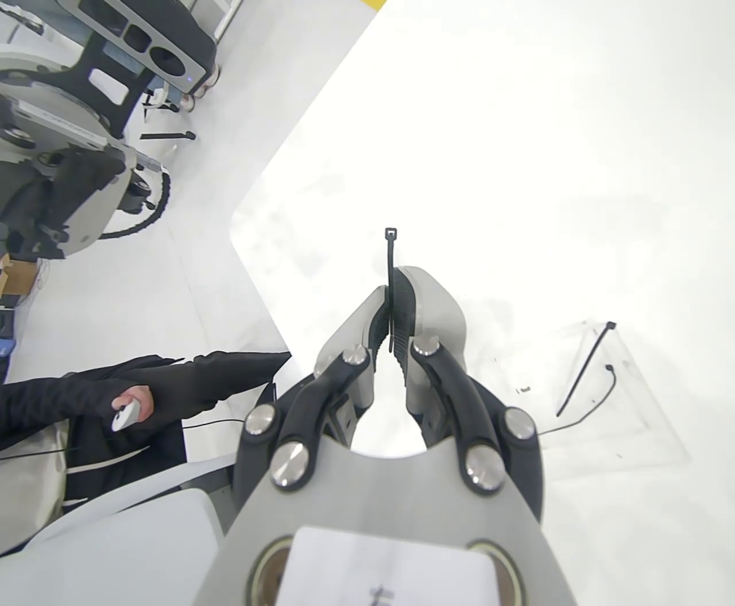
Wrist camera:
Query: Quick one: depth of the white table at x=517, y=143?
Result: Depth: 261 millimetres.
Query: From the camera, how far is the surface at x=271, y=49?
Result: Estimated at 1561 millimetres.
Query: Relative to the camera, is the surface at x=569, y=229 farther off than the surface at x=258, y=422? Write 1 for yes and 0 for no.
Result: 1
